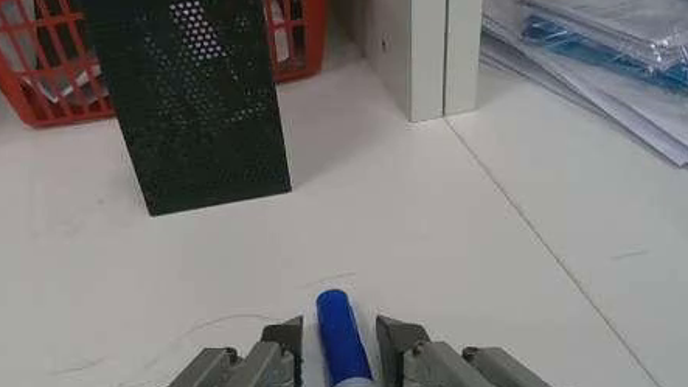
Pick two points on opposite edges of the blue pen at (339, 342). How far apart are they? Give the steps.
True size ≈ 1.4 cm
Opposite edges: (322, 348), (361, 336)
Size in the image = √((361 - 322)² + (348 - 336)²) = 41 px
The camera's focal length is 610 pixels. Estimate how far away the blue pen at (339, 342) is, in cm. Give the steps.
Distance = focal length × true size / size in the image = 610 × 1.4 / 41 = 20.8 cm
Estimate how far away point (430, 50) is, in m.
0.318
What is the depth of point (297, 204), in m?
0.295
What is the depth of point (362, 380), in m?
0.197
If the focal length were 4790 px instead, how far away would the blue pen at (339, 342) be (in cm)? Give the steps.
Distance = focal length × true size / size in the image = 4790 × 1.4 / 41 = 163.6 cm
